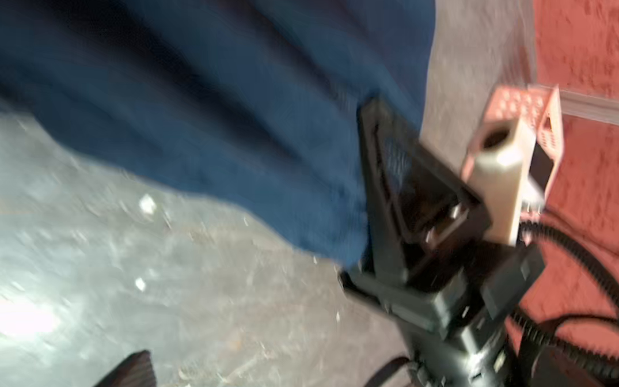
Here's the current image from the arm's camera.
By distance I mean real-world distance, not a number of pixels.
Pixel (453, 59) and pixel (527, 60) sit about 30.5 cm from each other.
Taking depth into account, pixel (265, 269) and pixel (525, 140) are 20.0 cm apart.
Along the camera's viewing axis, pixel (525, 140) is 22.6 cm out.
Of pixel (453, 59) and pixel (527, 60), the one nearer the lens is pixel (453, 59).
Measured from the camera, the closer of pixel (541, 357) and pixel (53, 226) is pixel (541, 357).
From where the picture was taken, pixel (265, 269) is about 30.3 cm away.
